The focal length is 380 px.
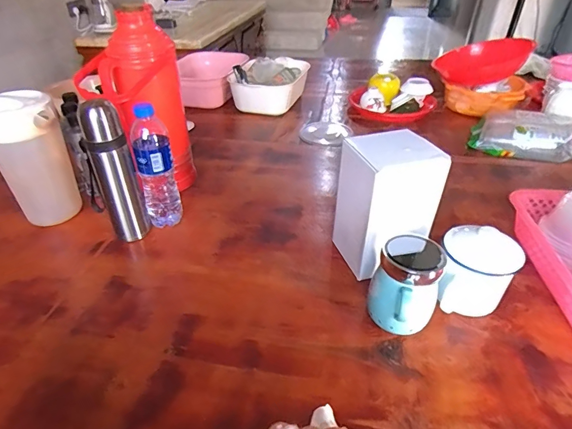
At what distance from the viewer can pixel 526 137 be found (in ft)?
3.075

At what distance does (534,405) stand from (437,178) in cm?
28.7

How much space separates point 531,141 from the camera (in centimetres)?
93.7

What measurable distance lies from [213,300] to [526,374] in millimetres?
416

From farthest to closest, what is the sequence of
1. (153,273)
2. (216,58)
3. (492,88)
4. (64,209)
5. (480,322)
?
(216,58) → (492,88) → (64,209) → (153,273) → (480,322)

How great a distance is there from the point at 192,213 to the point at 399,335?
44.2cm

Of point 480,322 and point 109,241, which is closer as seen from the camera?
point 480,322

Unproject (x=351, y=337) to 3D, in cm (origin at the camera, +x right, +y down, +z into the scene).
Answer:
(8.7, 16.7, 53.0)

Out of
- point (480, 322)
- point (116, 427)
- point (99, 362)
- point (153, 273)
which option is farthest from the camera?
point (153, 273)

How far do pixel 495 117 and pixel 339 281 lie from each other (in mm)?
735

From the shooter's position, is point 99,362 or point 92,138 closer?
point 99,362

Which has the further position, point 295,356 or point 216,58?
point 216,58

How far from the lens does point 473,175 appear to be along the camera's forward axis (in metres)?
0.879

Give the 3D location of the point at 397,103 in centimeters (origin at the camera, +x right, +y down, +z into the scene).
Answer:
(32.9, -33.2, 117.8)

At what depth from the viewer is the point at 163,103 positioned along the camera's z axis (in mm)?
713

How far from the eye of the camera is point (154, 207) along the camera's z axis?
70.4 cm

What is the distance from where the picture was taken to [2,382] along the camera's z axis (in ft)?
1.507

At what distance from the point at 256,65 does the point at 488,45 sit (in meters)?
0.707

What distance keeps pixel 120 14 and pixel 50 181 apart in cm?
34.1

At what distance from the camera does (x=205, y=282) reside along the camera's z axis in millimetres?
606

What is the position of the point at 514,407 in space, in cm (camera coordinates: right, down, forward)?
(25.7, 21.9, 46.1)

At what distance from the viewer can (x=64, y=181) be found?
0.731 m

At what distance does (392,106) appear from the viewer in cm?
118.3
